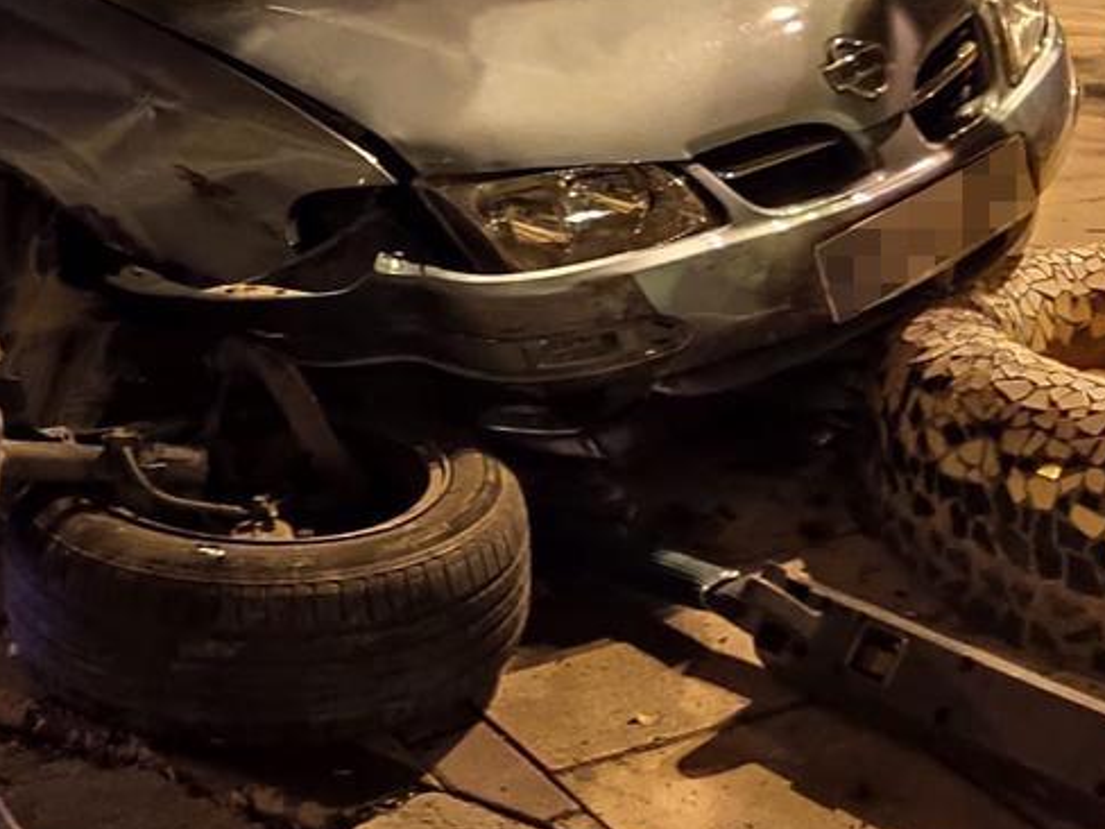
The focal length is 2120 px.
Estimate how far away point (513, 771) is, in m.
3.129
